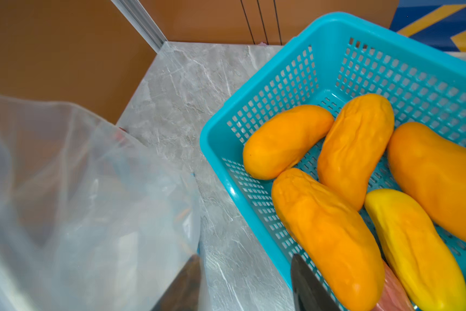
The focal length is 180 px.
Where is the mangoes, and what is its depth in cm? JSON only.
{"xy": [326, 234], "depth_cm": 17.5}
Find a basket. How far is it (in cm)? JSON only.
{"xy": [273, 84], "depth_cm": 27.8}
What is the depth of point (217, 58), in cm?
46.2
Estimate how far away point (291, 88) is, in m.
0.295
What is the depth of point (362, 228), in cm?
17.2
